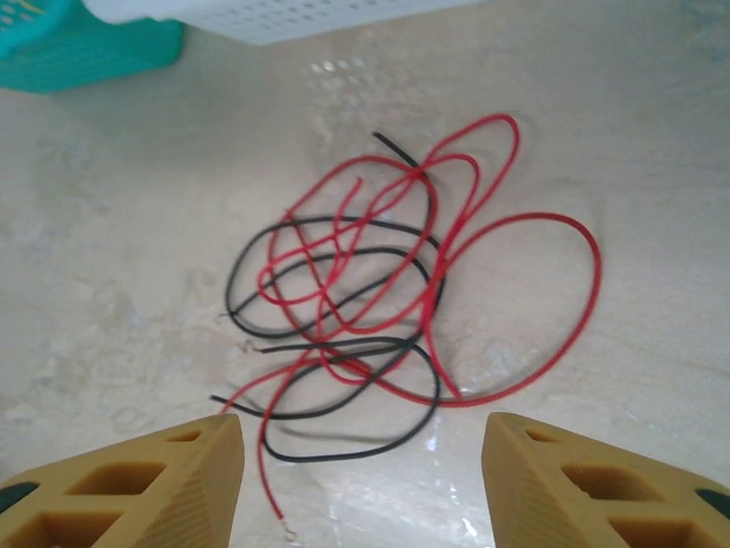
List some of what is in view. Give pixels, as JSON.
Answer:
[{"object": "cables", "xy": [375, 308]}]

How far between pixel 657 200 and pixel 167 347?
1.060ft

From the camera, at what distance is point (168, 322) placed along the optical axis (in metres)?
0.34

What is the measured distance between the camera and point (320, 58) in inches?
11.80

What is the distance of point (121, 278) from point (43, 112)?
0.21m

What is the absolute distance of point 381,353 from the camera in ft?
0.85

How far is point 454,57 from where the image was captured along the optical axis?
0.849 feet

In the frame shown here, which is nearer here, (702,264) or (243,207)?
(702,264)

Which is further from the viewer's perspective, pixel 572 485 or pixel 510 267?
pixel 510 267

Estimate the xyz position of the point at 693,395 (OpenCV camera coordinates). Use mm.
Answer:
(142, 53, 198)

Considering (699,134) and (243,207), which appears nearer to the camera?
(699,134)

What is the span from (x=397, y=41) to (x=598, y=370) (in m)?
0.22

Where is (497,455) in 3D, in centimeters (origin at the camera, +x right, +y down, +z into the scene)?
(2.5, 3.4, 8.5)

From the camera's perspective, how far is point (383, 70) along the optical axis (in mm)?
278

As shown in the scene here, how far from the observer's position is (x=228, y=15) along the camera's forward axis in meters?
0.25

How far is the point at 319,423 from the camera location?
27.8 cm

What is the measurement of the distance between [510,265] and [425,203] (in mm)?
59

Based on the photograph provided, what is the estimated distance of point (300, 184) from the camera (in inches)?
11.75
